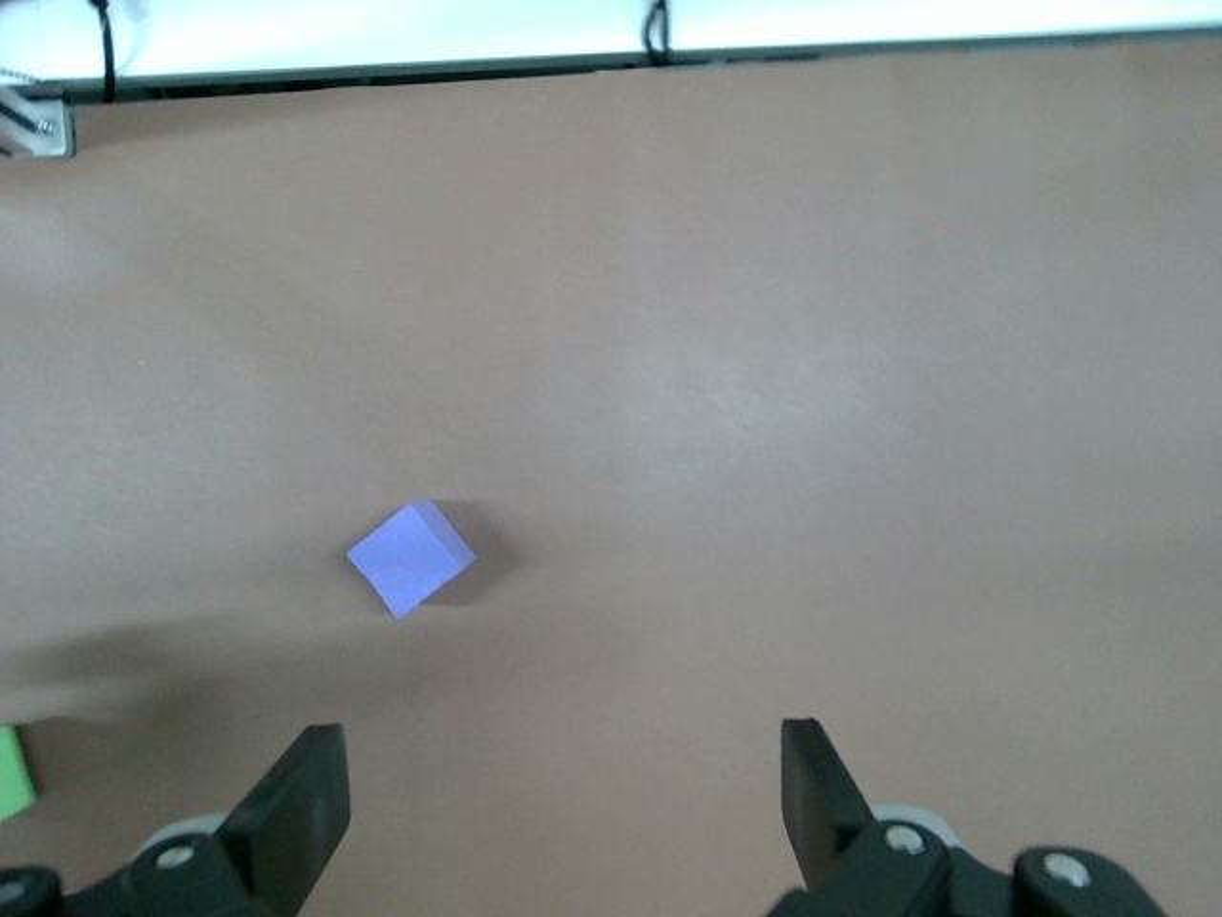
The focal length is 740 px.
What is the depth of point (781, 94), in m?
0.577
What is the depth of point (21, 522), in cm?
56.0
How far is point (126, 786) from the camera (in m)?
0.561
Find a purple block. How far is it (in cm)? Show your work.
Location: (413, 553)
Edges: (372, 586), (449, 526)
Apparent size = √((449 − 372)² + (586 − 526)²) = 98 px
Real size ≈ 6.6 cm
Depth = focal length × real size / apparent size = 740 × 6.6 / 98 = 49.8 cm
